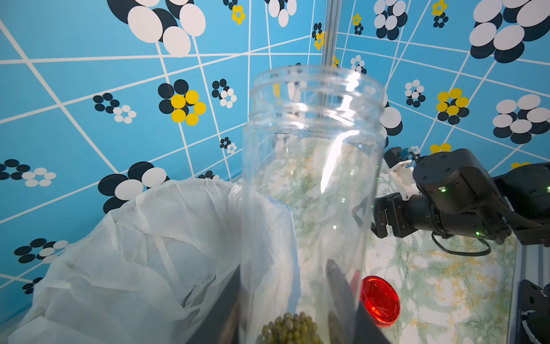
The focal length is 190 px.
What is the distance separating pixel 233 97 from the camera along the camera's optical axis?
574 mm

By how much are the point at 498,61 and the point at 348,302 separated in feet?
2.29

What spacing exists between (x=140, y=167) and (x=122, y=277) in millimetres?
285

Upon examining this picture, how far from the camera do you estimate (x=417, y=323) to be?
392mm

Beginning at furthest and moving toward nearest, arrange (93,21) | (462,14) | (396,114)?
(396,114) → (462,14) → (93,21)

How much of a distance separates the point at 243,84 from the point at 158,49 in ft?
0.75

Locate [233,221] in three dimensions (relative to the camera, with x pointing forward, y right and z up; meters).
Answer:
(0.324, -0.086, -0.095)

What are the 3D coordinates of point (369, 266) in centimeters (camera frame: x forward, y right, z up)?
(46.9, 20.7, -24.0)

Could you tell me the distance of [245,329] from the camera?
0.211ft

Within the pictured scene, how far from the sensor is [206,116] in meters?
0.54

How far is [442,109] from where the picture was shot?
0.60 metres

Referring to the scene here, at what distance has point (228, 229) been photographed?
1.138 feet

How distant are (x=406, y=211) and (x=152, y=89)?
56.0 cm

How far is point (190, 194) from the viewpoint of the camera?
12.12 inches

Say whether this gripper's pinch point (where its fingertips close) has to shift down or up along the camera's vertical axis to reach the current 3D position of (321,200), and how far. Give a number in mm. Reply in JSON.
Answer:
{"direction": "up", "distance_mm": 39}

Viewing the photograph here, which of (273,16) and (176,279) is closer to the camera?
(176,279)

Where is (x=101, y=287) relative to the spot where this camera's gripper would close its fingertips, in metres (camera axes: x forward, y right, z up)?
(0.135, -0.220, -0.091)

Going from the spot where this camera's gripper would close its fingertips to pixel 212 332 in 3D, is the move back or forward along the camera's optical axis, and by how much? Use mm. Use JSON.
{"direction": "back", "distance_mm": 38}

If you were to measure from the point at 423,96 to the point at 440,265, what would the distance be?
1.523 feet

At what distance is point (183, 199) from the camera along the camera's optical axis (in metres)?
0.31

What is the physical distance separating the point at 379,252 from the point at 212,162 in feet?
1.77

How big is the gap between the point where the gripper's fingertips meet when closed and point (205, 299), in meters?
0.42

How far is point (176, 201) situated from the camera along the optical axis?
0.30 m

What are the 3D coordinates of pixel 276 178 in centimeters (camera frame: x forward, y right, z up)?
(6.5, -0.3, -0.5)

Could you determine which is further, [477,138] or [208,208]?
[477,138]

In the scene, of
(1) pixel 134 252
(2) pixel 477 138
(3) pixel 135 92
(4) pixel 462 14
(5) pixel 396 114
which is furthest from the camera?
(5) pixel 396 114

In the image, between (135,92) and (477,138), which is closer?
(135,92)
